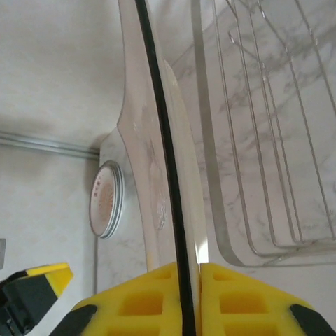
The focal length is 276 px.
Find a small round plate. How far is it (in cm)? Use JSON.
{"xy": [105, 199], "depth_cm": 70.7}
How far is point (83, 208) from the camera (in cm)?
87.3
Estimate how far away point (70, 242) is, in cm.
81.9
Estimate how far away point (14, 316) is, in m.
0.329
